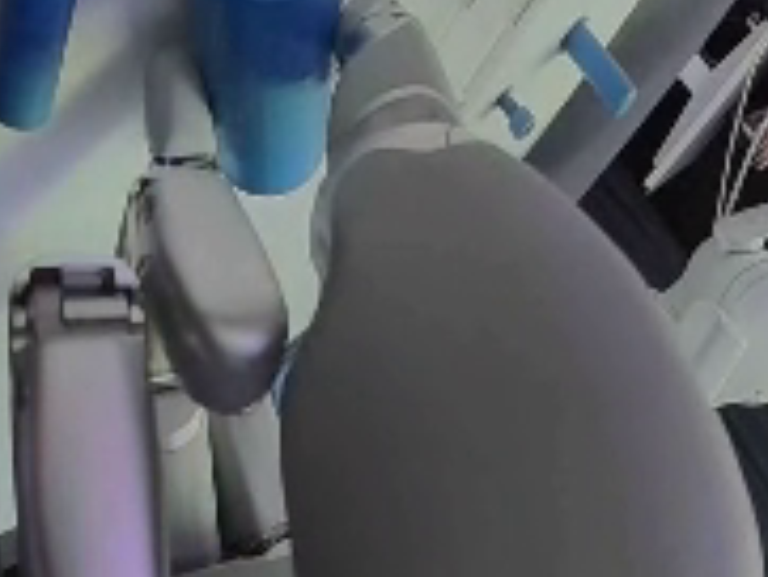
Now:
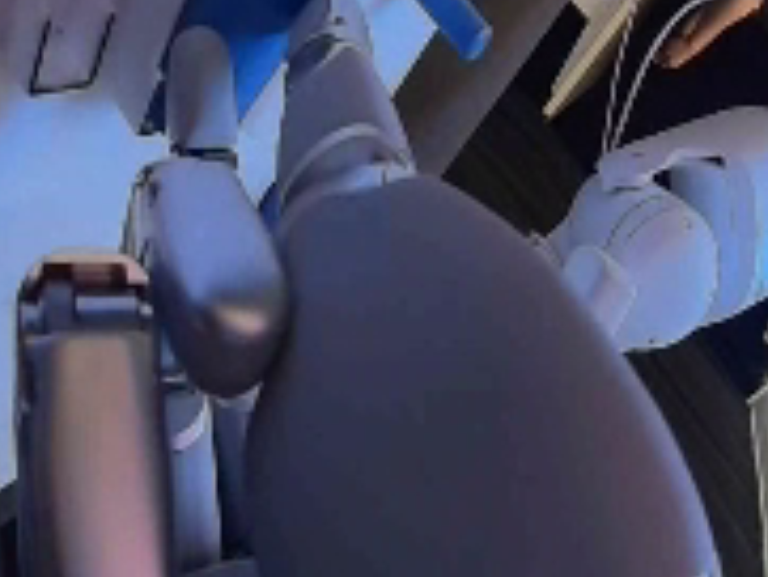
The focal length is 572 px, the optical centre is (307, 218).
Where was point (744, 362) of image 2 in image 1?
out of view
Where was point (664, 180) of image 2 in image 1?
out of view
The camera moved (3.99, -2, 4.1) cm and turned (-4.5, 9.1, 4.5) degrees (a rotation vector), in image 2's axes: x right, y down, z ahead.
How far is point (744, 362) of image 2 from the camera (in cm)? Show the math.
In image 1: out of view, so can't triangulate
Depth ≈ 254.6 cm
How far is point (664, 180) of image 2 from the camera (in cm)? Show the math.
In image 1: out of view, so can't triangulate
Depth ≈ 34.9 cm
